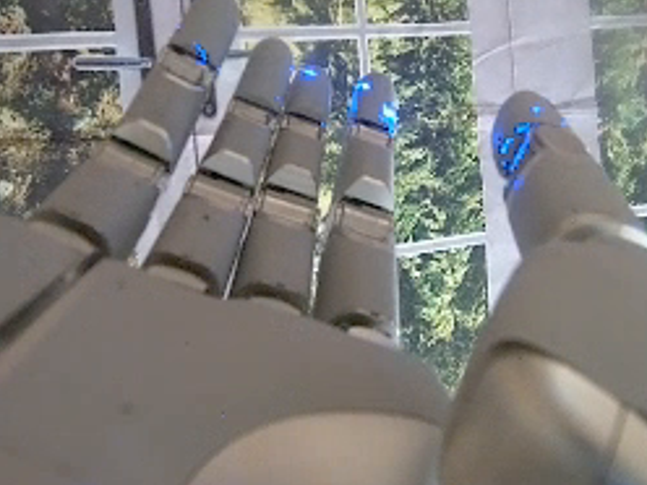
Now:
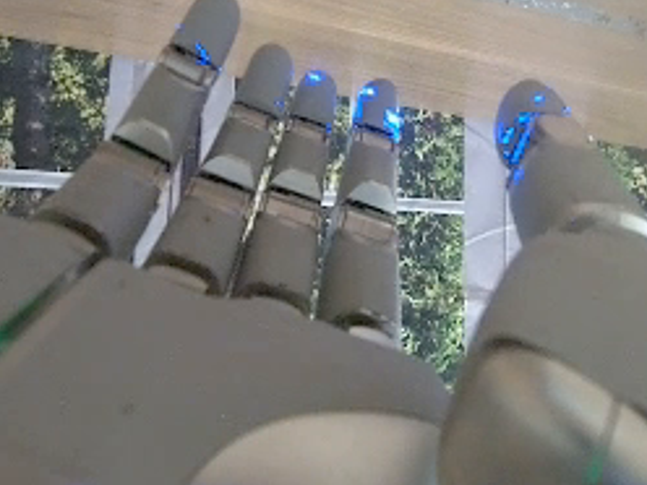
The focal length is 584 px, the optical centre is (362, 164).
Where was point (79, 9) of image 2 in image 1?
out of view
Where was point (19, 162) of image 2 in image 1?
[33, 26]
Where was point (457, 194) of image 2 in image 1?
[463, 14]
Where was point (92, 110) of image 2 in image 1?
out of view
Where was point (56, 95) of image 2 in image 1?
out of view
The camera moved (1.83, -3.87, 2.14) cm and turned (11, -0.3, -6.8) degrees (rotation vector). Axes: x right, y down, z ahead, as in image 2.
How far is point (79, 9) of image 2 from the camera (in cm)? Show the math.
Match in image 1: out of view, so can't triangulate
Depth by eye: about 38.0 cm
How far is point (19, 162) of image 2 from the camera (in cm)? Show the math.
Match in image 1: (33, 26)
Lens distortion: small, but non-square pixels can throw off triangulation
Depth by eye: about 45.1 cm
